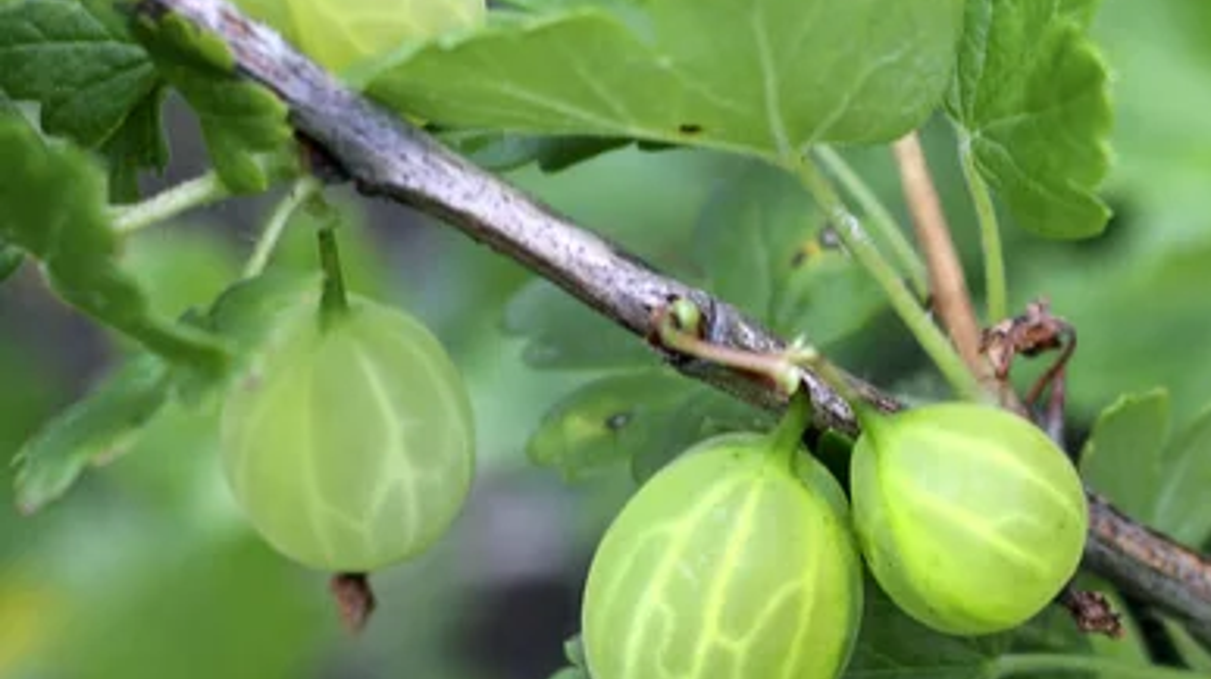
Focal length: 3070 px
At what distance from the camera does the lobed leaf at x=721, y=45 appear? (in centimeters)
Close to 17.7 cm.
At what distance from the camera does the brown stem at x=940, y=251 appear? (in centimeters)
Close to 21.2 cm.
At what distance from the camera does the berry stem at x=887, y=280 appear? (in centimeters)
Close to 19.5 cm.
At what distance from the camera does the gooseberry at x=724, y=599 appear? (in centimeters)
Close to 18.6 cm.
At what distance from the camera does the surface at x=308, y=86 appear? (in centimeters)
Close to 19.1 cm.
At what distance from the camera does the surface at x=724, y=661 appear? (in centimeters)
Close to 18.8 cm.
